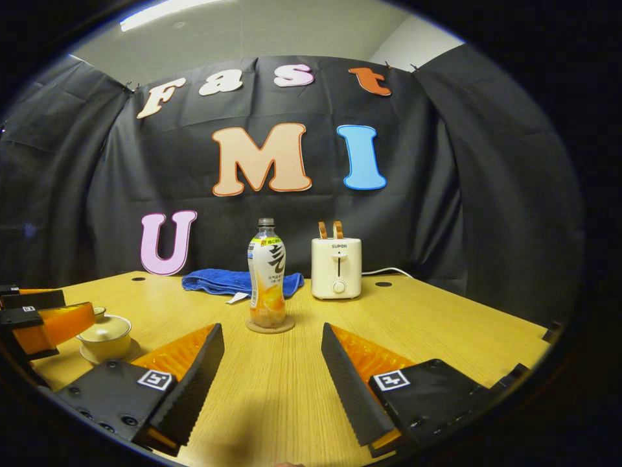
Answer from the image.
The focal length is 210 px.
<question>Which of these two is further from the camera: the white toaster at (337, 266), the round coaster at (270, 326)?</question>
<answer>The white toaster</answer>
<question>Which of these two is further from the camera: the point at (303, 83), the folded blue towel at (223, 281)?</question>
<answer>The point at (303, 83)</answer>
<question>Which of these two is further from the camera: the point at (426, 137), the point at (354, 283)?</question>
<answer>The point at (426, 137)</answer>
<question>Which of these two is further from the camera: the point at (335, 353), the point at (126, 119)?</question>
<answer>The point at (126, 119)</answer>
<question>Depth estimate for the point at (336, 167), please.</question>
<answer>74.4 centimetres</answer>
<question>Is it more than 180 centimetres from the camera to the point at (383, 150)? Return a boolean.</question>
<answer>False</answer>
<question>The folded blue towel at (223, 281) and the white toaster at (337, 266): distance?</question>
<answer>33.6 centimetres</answer>
